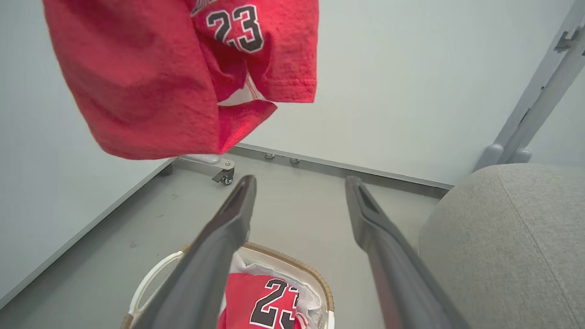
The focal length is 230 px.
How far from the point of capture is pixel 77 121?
0.46 metres

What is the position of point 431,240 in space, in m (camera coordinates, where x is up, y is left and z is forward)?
(-0.138, -0.252, 0.401)

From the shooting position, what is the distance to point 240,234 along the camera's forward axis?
8.5 centimetres

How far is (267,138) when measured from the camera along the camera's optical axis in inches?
30.27

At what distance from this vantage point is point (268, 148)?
79.5 centimetres

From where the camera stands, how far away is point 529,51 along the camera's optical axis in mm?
430

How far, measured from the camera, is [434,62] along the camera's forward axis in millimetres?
497

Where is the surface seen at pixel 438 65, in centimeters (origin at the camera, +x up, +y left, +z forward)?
(22.5, -33.1, 49.8)

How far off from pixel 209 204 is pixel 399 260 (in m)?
0.70

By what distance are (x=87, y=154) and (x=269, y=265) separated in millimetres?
482

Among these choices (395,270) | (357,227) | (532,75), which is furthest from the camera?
(532,75)

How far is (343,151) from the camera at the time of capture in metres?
0.71

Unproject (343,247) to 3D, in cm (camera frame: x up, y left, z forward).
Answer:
(-21.7, -13.1, 57.8)

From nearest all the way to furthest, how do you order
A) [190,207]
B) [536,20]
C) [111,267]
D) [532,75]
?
[536,20] → [532,75] → [111,267] → [190,207]

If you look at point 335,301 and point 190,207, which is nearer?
point 335,301

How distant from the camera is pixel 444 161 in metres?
0.62

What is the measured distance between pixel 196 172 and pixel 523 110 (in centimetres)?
95.4

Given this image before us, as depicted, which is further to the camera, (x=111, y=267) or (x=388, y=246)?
(x=111, y=267)

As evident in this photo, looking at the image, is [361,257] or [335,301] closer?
[335,301]

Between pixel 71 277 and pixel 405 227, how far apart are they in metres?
0.87

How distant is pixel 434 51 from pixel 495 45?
11.4 centimetres

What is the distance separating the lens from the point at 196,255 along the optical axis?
0.223ft

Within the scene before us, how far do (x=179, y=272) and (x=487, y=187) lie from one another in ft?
1.36
